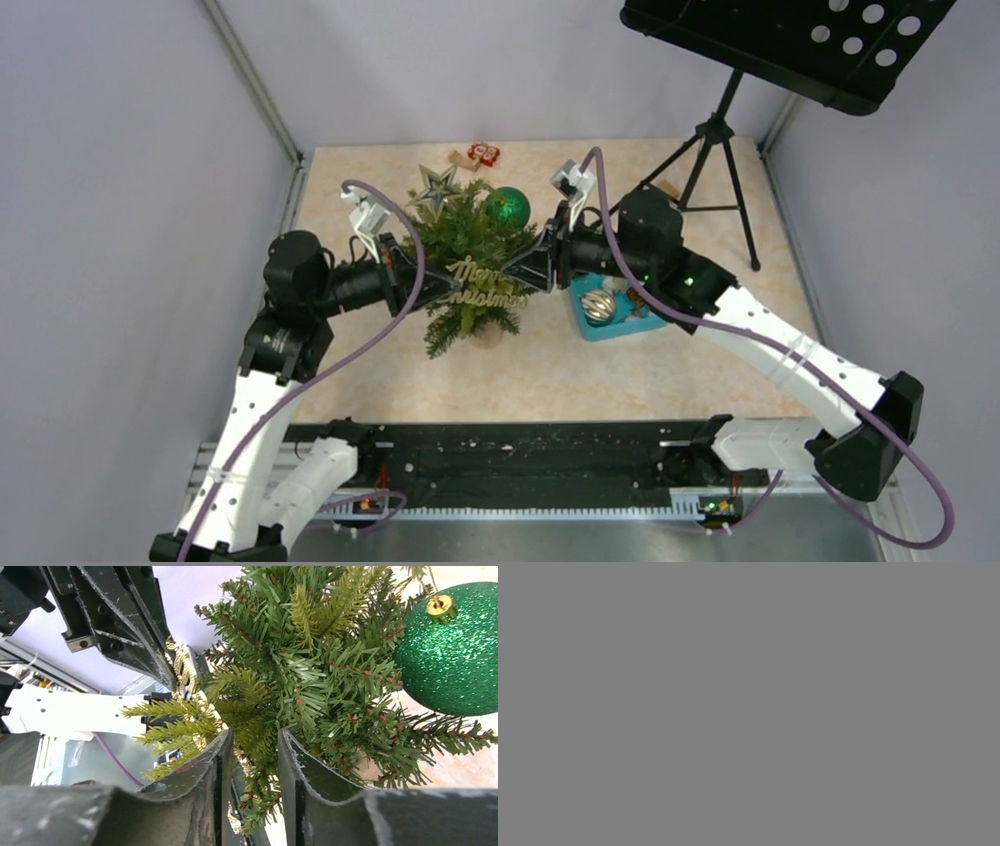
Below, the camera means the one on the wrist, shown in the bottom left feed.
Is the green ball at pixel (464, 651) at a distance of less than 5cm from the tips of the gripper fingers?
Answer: no
